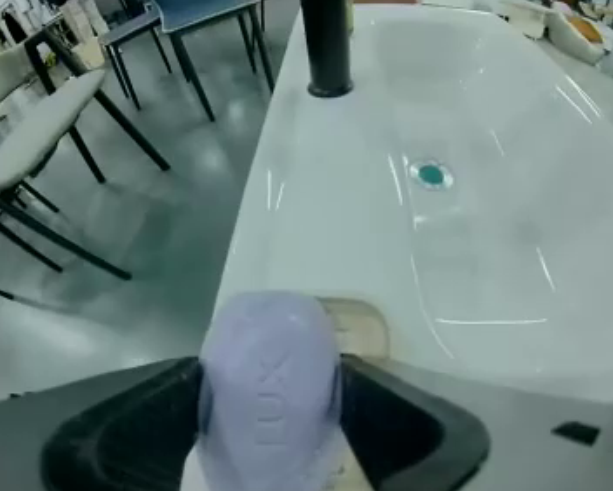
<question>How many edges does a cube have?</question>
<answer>A cube has twelve edges.</answer>
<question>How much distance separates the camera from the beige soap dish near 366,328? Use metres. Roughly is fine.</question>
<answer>roughly 0.13 m</answer>
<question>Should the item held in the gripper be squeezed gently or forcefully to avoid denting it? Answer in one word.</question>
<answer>Gently</answer>
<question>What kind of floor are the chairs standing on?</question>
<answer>They stand on a smooth, slightly shiny grey-green floor.</answer>
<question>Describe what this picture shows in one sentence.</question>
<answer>A gripper holds a pale purple bar of soap near a beige dish on the edge of a glossy white sink, with chairs standing on the floor to the left.</answer>
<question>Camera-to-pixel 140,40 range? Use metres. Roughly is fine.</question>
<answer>roughly 1.91 m</answer>
